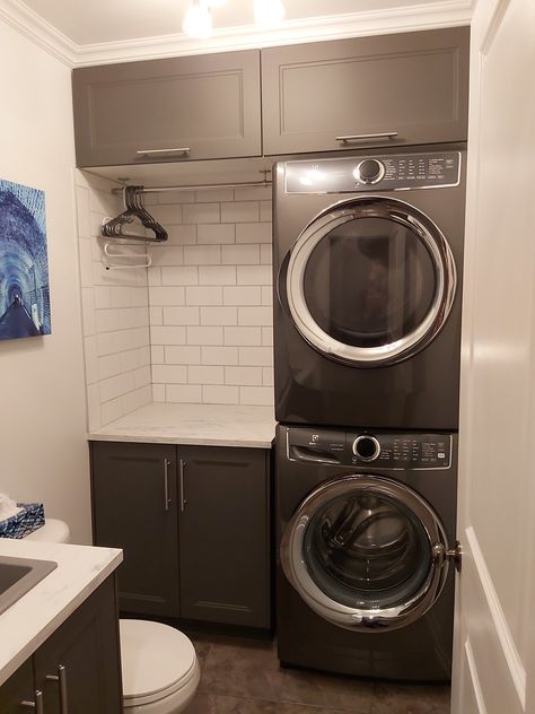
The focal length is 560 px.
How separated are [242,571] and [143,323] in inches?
52.5

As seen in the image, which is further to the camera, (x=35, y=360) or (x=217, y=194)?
(x=217, y=194)

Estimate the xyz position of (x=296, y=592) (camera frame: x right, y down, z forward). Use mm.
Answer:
(110, 896, 2115)

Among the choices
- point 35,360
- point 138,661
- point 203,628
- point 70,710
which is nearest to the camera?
point 70,710

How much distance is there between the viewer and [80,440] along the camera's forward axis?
2375 mm

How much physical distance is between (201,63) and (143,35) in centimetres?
25

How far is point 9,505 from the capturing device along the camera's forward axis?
180 cm

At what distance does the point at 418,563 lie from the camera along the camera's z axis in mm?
2035

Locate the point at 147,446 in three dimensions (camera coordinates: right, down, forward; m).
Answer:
(-0.51, 0.38, 2.36)

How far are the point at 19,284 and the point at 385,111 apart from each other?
1.44 m

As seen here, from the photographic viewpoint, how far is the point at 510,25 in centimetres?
84

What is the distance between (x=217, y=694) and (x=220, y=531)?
0.60 metres

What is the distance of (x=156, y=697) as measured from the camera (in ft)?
5.24

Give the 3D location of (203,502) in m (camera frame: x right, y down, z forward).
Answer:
(-0.27, 0.61, 2.33)

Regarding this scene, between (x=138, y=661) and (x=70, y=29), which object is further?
(x=70, y=29)

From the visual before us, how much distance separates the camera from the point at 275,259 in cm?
202

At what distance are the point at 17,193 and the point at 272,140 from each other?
0.95 m

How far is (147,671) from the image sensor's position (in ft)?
5.51

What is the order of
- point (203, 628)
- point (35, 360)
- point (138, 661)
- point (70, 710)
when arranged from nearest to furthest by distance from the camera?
point (70, 710) → point (138, 661) → point (35, 360) → point (203, 628)

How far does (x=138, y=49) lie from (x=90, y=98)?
0.28 metres

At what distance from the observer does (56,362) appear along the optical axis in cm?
219

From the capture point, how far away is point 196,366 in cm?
294

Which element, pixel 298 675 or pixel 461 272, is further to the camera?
pixel 298 675
